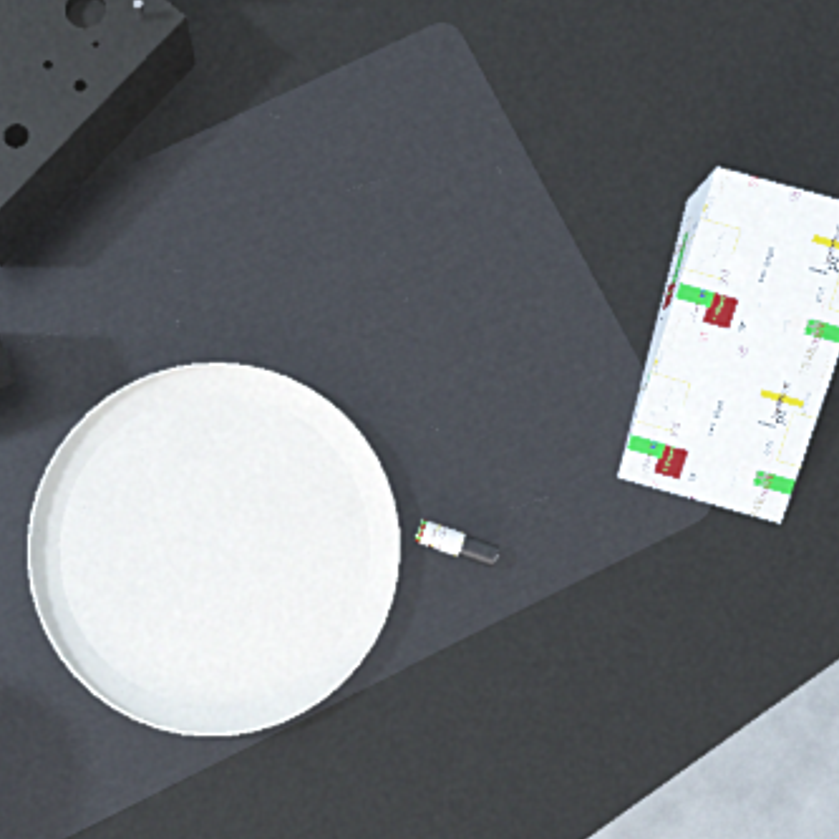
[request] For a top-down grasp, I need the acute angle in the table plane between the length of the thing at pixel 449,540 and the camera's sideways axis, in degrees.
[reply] Roughly 19°
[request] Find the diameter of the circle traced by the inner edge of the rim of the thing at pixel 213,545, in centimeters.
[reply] Roughly 22 cm
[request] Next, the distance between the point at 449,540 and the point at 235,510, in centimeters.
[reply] Roughly 13 cm
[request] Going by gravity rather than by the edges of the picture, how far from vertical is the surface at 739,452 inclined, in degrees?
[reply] Roughly 73°
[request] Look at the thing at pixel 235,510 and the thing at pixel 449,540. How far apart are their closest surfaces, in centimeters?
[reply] Roughly 1 cm
